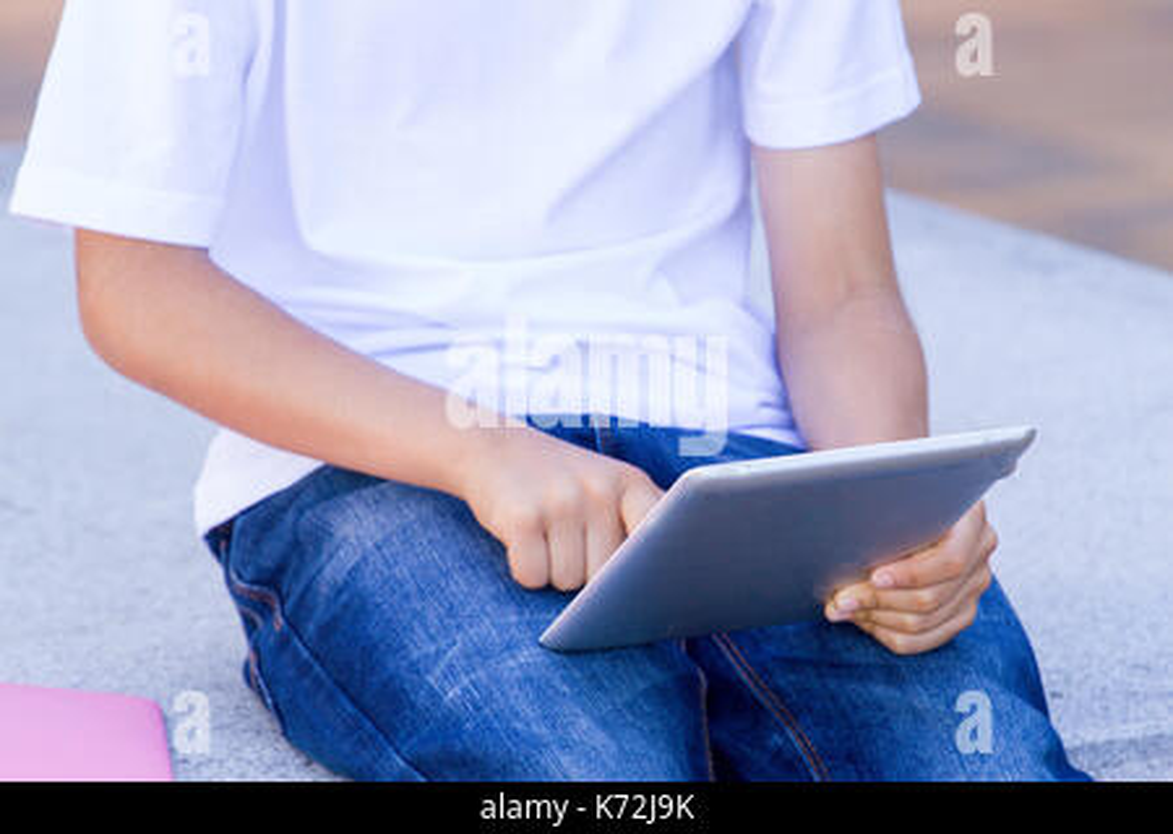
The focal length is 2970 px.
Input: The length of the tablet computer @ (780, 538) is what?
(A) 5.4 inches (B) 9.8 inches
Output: B
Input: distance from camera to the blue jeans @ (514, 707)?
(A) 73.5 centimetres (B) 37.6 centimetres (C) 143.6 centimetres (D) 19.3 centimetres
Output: C
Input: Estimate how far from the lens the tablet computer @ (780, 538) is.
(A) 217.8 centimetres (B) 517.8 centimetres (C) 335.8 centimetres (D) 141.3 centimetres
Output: D
